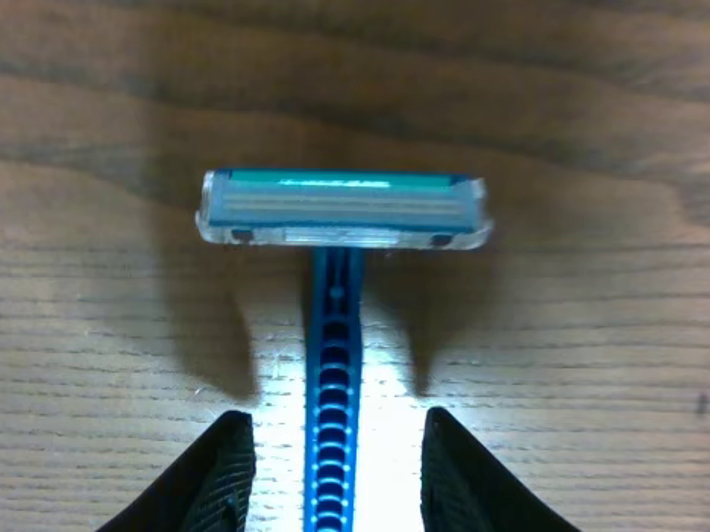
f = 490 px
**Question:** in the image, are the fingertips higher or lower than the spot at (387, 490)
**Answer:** Higher.

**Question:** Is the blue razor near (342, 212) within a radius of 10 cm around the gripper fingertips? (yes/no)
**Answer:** Yes.

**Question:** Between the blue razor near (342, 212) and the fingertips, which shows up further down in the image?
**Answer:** The fingertips.

